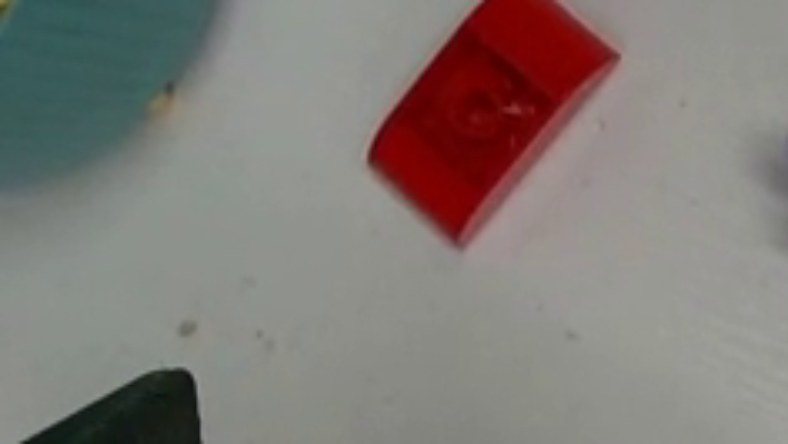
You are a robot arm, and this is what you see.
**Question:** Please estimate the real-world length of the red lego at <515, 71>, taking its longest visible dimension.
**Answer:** 2.3in

